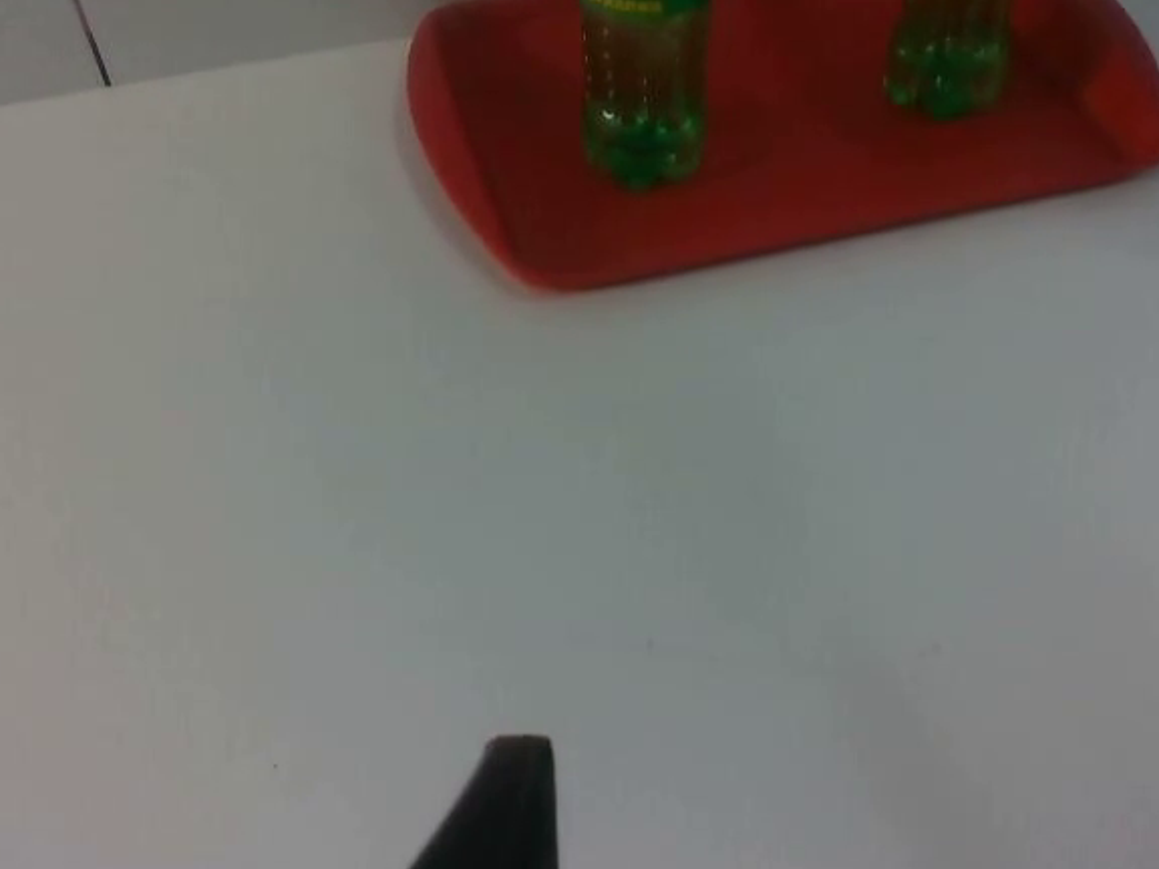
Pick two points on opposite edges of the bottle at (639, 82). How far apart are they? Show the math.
Real size ≈ 5.8 cm
Endpoints: (584, 82), (705, 82)
Size in pixels = 705 - 584 = 121 px
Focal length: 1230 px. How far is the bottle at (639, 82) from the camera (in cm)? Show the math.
Depth = focal length · real size / size in pixels = 1230 · 5.8 / 121 = 59.0 cm
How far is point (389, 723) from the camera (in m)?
0.442
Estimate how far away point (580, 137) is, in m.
0.648
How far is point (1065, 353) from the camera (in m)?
0.550
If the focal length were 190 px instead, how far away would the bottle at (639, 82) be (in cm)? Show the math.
Depth = focal length · real size / size in pixels = 190 · 5.8 / 121 = 9.1 cm
